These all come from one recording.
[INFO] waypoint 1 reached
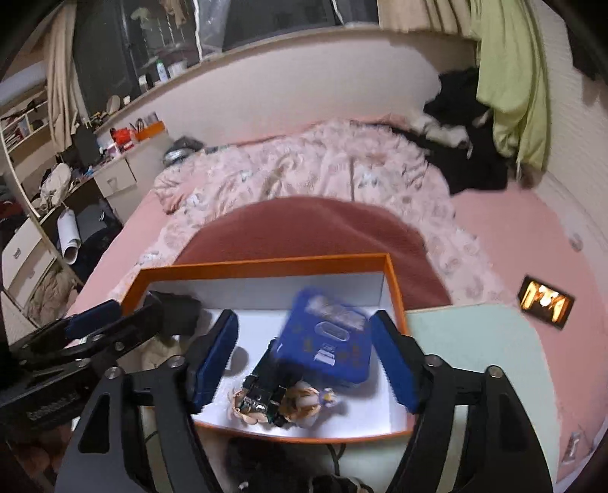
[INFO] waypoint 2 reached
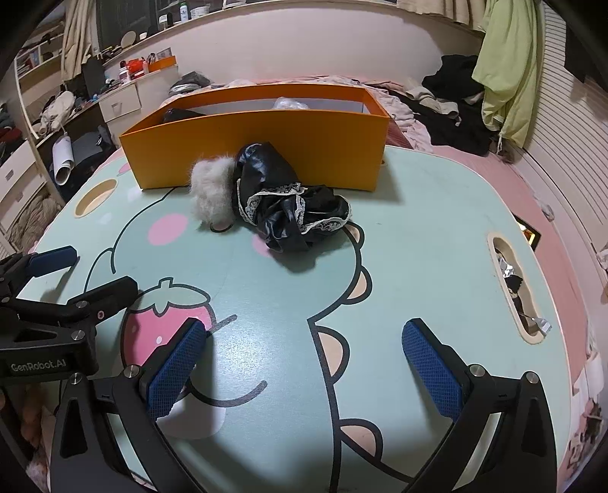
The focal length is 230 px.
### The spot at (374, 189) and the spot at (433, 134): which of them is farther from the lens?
The spot at (433, 134).

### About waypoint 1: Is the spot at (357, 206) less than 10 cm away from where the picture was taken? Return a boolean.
False

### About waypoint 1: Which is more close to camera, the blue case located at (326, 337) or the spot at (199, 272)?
The blue case located at (326, 337).

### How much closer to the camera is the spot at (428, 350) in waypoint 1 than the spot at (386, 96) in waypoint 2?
64.2 cm.

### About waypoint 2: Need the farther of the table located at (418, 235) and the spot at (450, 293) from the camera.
The table located at (418, 235).

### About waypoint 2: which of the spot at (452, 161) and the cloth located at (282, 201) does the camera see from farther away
The spot at (452, 161).

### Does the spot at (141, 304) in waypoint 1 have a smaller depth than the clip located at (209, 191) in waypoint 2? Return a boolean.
False

